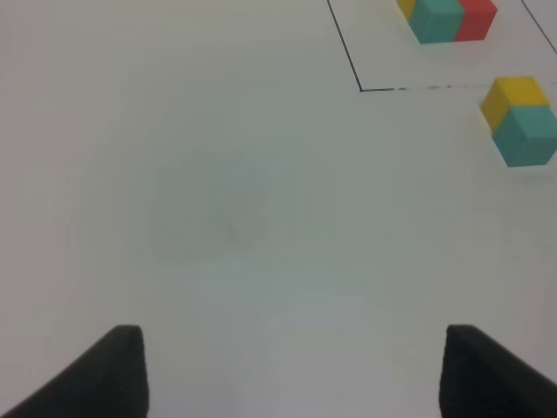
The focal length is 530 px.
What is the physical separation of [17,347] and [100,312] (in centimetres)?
5.3

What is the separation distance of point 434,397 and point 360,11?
436 millimetres

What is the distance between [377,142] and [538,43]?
265 mm

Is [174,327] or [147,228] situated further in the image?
[147,228]

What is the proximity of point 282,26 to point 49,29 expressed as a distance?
0.237 m

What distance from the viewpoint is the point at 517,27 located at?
24.44 inches

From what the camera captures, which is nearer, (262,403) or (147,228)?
(262,403)

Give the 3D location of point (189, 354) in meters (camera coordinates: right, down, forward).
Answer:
(-0.058, 0.095, 0.352)

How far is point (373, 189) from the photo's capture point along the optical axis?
454 millimetres

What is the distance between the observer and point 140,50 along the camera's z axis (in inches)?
21.16

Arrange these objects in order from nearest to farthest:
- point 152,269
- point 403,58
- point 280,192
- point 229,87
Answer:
point 152,269 < point 280,192 < point 229,87 < point 403,58

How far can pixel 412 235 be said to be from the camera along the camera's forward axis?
16.79 inches

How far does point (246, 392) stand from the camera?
340mm

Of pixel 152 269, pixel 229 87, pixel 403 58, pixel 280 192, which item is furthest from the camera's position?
pixel 403 58

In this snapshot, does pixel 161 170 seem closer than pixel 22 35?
Yes

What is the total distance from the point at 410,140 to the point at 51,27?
14.69 inches

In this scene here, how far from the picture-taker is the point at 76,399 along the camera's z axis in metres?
0.088

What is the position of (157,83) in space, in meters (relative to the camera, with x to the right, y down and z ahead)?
(-0.115, -0.119, 0.510)

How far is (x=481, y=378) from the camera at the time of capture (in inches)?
3.99

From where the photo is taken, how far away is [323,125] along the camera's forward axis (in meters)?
0.496

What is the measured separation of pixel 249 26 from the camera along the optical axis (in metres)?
0.578

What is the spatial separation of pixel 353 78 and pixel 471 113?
12.0 cm

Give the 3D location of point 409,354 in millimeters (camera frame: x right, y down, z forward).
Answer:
(89, 99, 365)
